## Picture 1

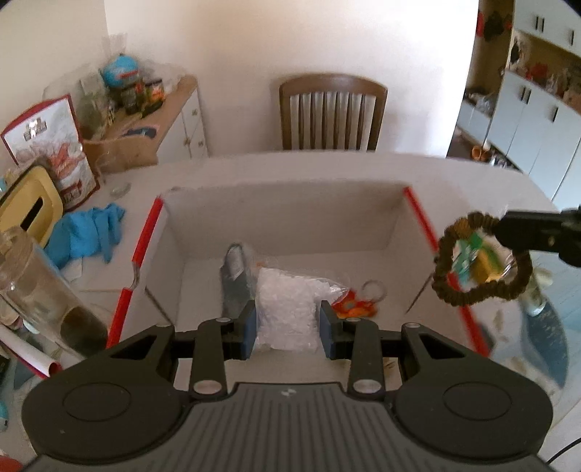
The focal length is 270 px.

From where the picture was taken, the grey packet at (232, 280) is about 10.1 inches away.
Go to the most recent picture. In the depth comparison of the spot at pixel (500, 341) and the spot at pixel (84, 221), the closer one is the spot at pixel (500, 341).
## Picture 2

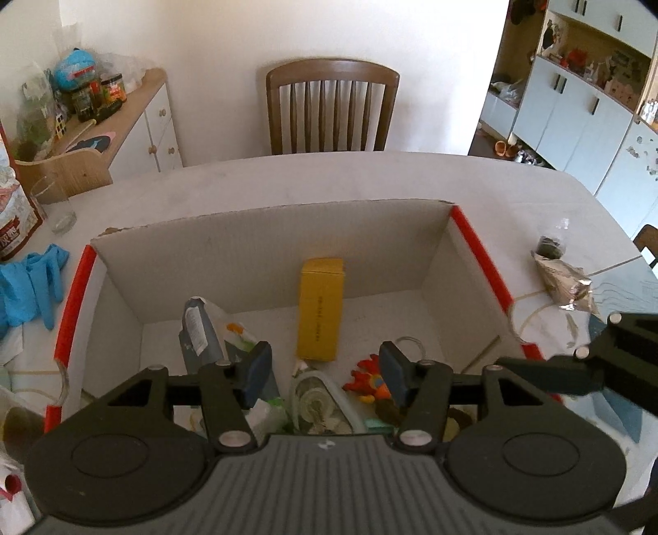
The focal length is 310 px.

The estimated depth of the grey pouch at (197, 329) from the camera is 7.2 inches.
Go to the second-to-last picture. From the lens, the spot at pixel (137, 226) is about 15.2 inches away.
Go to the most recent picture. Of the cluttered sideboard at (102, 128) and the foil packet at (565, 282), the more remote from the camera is the cluttered sideboard.
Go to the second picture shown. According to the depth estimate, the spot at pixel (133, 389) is 2.9 inches from the camera.
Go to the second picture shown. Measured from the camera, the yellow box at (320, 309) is 8.4 inches away.
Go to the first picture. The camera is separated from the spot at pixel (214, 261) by 13.2 inches.
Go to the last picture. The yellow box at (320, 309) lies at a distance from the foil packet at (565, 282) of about 10.8 inches.
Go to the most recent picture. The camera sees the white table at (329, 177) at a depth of 15.9 inches.
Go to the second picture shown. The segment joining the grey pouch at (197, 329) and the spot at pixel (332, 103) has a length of 38.3 inches.
